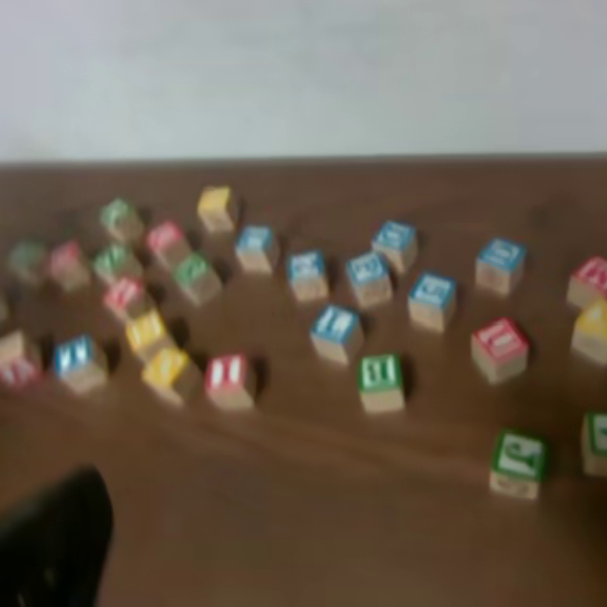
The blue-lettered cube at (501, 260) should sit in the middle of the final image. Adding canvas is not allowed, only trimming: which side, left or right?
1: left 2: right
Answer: 1
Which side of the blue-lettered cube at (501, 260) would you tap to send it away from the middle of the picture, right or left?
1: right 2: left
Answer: 2
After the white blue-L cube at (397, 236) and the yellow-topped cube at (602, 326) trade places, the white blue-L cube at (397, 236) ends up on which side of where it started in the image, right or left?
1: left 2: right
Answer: 2
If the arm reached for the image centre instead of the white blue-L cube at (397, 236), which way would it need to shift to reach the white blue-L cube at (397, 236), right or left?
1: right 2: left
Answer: 1
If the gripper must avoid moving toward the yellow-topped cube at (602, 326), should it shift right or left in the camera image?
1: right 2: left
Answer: 2
